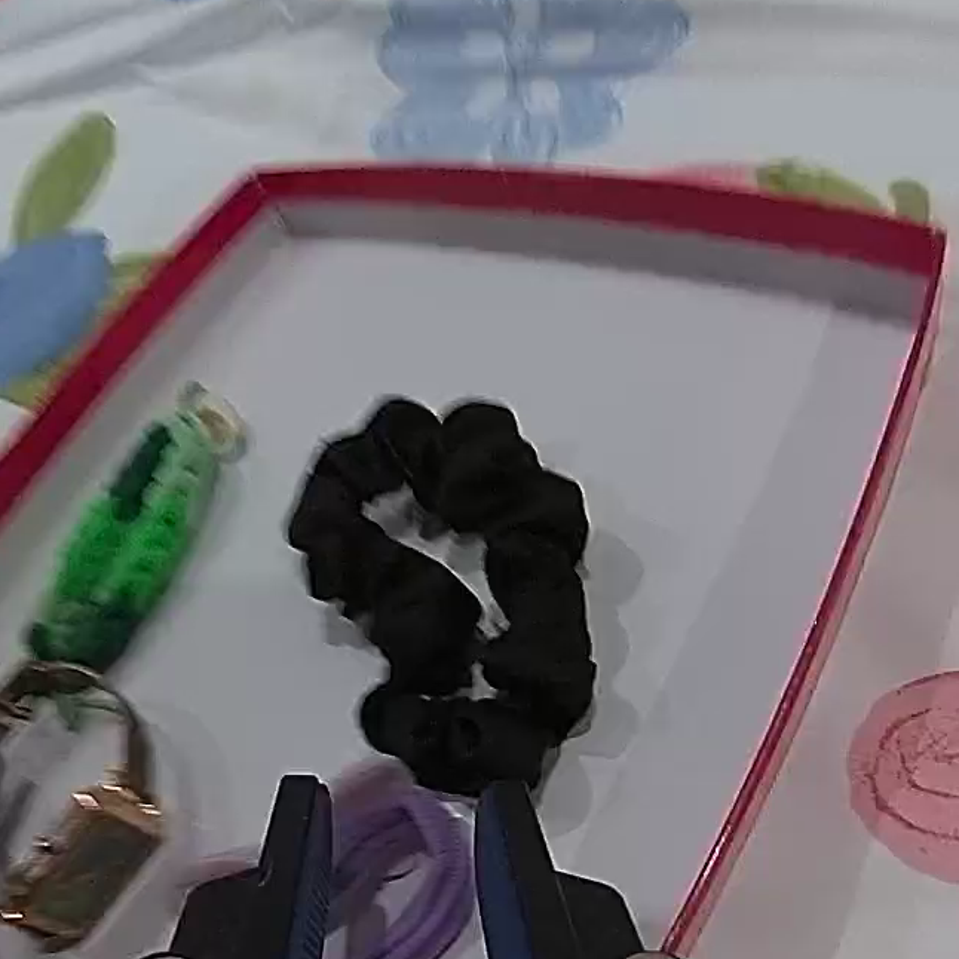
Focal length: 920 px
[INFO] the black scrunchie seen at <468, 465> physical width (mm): 44
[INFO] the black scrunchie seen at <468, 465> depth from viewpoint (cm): 17.8
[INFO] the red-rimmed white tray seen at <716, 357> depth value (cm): 19.2
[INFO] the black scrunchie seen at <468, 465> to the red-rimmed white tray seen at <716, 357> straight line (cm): 6.6
